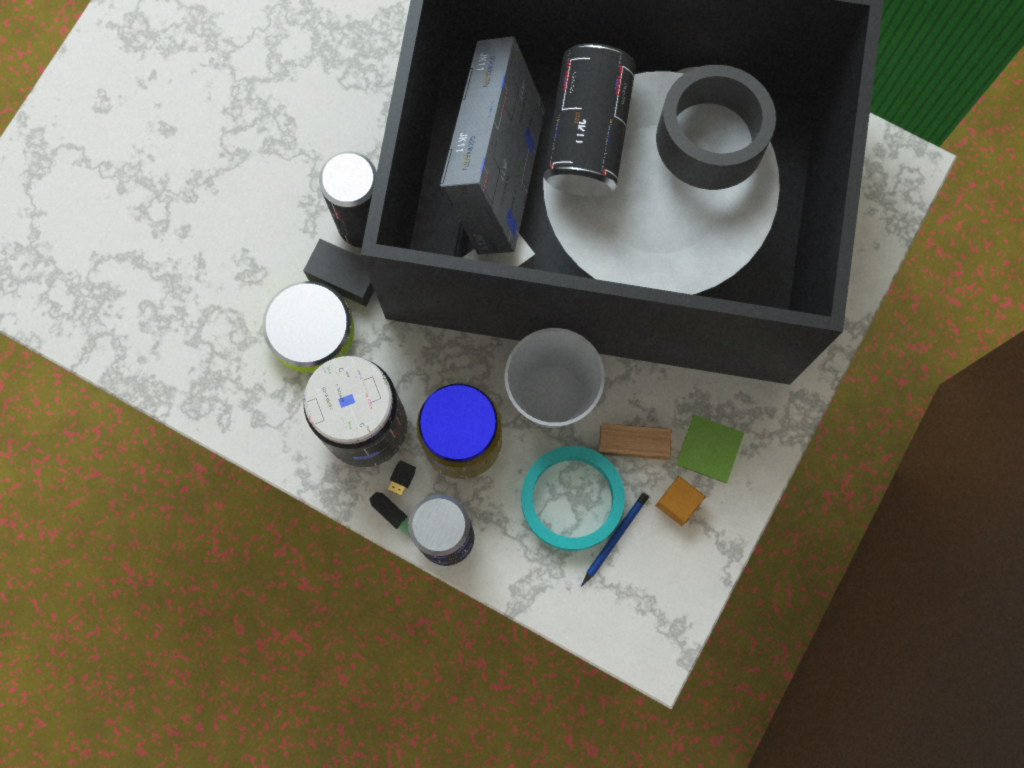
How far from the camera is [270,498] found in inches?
79.41

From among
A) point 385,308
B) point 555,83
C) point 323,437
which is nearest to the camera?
point 323,437

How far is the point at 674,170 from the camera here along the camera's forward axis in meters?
1.221

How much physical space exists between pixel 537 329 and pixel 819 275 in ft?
0.861

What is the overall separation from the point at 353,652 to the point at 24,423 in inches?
23.72

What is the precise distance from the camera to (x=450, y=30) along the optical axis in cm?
135.0

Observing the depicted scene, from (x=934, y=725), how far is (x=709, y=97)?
0.605 metres

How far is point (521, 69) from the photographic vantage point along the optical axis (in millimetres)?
1305

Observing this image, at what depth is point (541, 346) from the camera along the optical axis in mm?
1273

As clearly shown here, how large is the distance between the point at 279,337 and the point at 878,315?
3.587 ft

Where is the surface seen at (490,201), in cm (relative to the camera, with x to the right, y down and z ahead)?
(-1.9, -16.3, 121.9)

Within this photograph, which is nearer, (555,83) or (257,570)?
(555,83)

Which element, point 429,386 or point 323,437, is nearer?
point 323,437

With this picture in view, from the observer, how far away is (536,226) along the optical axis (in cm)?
135.6

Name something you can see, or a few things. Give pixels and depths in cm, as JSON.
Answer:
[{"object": "plate", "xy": [666, 210], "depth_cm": 125.9}, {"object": "box", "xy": [494, 146], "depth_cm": 123.3}]

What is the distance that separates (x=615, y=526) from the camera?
4.187ft

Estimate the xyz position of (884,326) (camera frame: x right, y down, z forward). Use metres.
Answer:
(0.564, -0.087, 2.065)

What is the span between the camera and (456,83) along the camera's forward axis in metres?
1.386
